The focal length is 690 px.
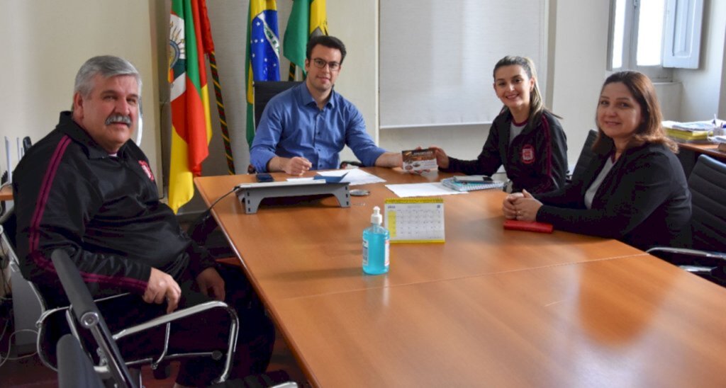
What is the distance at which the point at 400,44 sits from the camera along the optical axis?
4.92 m

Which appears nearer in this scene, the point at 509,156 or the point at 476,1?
the point at 509,156

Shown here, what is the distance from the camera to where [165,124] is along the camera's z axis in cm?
444

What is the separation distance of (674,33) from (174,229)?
4.70 meters

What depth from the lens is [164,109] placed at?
442 centimetres

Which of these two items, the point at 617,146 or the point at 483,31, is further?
the point at 483,31

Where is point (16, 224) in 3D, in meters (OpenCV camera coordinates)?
(-0.87, 0.08, 1.75)

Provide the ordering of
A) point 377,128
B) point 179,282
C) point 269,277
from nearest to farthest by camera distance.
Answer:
point 269,277 < point 179,282 < point 377,128

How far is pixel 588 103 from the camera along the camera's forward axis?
214 inches

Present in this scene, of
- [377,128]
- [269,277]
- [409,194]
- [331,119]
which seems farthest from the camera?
[377,128]

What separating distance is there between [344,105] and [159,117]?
56.2 inches

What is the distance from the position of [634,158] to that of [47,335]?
5.88 feet

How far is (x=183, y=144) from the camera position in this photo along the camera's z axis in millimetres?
4180

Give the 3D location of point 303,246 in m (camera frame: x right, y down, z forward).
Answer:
(-0.17, 0.15, 2.01)

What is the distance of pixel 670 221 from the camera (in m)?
2.26

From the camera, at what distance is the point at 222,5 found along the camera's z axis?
14.5 ft

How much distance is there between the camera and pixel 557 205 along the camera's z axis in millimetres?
2613

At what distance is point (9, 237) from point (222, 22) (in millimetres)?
2917

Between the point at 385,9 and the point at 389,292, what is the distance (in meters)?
3.55

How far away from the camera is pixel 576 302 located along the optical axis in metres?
1.55

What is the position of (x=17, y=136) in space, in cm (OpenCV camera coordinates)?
(-169, -28, 340)

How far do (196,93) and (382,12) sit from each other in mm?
1487

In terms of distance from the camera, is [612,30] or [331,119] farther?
[612,30]
